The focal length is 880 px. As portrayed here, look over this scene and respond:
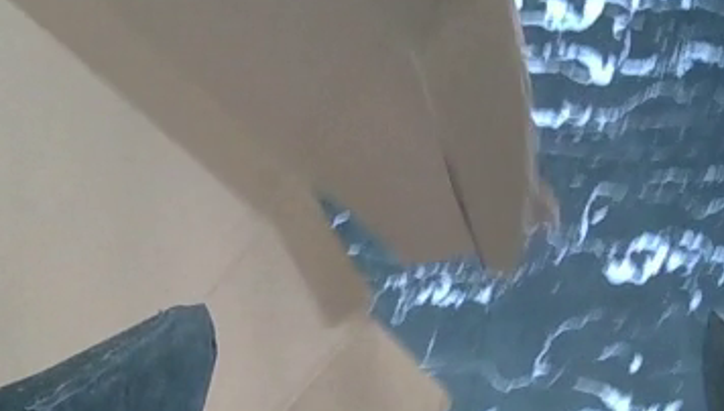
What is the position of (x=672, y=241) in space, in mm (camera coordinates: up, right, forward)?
(-22, 191, 522)

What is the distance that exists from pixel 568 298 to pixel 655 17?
0.687 ft

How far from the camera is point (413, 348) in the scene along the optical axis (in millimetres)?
480

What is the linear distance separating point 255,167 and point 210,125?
0.030 m

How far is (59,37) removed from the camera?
441 millimetres

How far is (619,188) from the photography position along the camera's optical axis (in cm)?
52.9

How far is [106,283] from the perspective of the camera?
0.444m

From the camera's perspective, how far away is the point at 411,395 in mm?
469

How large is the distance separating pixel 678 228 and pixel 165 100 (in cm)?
30.7

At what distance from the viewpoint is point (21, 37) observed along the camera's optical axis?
0.440 metres

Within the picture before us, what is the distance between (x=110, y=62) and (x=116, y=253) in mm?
91

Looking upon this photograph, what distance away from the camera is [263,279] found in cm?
45.7

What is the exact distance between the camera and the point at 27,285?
0.437 metres

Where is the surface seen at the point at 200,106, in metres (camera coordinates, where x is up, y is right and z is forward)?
(0.047, -0.075, 0.439)

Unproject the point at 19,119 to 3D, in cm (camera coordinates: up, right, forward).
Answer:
(4.0, -15.7, 44.0)

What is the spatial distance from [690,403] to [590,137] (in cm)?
17.2

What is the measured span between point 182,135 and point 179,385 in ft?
1.038

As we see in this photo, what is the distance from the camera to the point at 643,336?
50.0 cm
